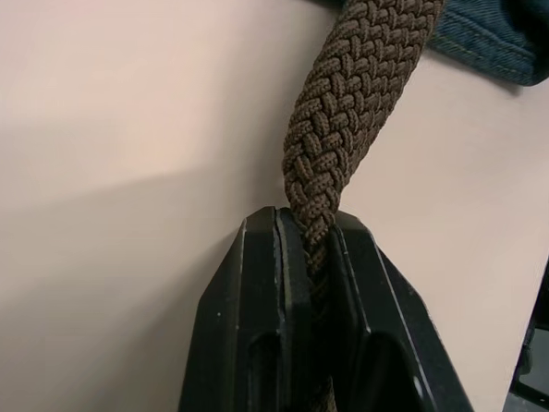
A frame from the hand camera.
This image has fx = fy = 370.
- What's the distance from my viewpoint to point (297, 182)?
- The camera is 8.1 centimeters from point (297, 182).
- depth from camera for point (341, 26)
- 8.8 centimeters.
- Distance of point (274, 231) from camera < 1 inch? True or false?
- False.
